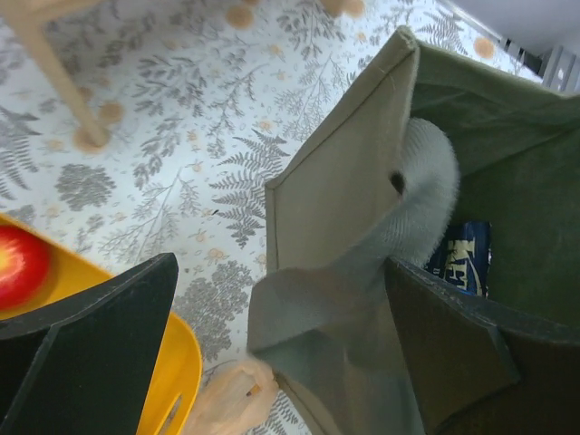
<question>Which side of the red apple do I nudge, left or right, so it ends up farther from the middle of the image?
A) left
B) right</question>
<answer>B)</answer>
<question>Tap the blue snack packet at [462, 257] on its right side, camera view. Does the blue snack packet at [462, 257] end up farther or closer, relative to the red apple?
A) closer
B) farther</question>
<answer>A)</answer>
